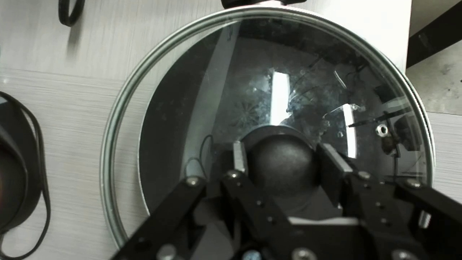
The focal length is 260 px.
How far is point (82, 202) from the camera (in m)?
0.354
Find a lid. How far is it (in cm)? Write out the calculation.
Location: (260, 67)
Endpoints: (110, 117), (412, 87)
Apparent size = √((412 - 110)² + (117 - 87)²) = 303 px
Physical size ≈ 24.1 cm
Distance from the camera = focal length · physical size / apparent size = 260 · 24.1 / 303 = 20.7 cm
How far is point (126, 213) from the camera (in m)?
0.345
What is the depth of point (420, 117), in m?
0.212
